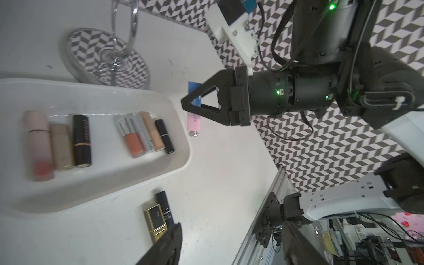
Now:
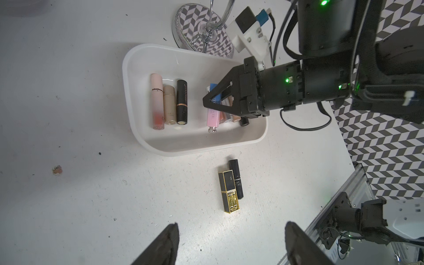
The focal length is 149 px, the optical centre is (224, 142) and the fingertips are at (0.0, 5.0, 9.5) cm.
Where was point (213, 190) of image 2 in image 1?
[138, 232]
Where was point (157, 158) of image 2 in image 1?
[45, 218]
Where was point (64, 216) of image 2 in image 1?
out of view
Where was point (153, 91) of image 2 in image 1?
[31, 134]
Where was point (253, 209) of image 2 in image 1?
[189, 237]
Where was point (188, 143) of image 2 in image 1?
[96, 188]
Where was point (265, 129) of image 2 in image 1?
[188, 155]
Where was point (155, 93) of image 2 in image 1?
[35, 135]
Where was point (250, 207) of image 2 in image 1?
[186, 236]
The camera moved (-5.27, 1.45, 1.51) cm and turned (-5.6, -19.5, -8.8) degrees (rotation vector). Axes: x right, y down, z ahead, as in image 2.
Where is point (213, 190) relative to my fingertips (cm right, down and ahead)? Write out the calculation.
Match in image 1: (138, 232)
Lens distortion: small
With the camera's turn undone = (138, 232) rotated by (5.6, 19.5, 8.8) degrees = (189, 195)
Shift in x = 189 − 213 = -24 px
Pixels from centre = 189 − 224 = -35 px
Depth = (focal length × move right − pixels from centre × move ahead) ÷ shift = (149 × (-5.27) − (-35) × 1.51) ÷ (-24) = (-785.23 − (-52.85)) ÷ (-24) = -732.38 ÷ (-24) = 30.5 cm
Right of the camera ≈ -2.3 cm
Down from the camera ≈ 9.2 cm
Offset = (right, down, depth) − fingertips = (-2.3, 9.2, 30.5) − (0.0, 5.0, 9.5) = (-2.3, 4.2, 21.0) cm
Between the fingers? no
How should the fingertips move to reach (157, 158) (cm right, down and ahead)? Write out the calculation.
Match in image 1: (45, 218)
Lens distortion: small
With the camera's turn undone = (45, 218) rotated by (5.6, 19.5, 8.8) degrees = (133, 167)
Shift in x = 133 − 157 = -24 px
Pixels from centre = 133 − 224 = -91 px
Depth = (focal length × move right − pixels from centre × move ahead) ÷ shift = (149 × (-5.27) − (-91) × 1.51) ÷ (-24) = (-785.23 − (-137.41)) ÷ (-24) = -647.82 ÷ (-24) = 27.0 cm
Right of the camera ≈ -12.2 cm
Down from the camera ≈ 2.7 cm
Offset = (right, down, depth) − fingertips = (-12.2, 2.7, 27.0) − (0.0, 5.0, 9.5) = (-12.2, -2.3, 17.5) cm
Between the fingers? no
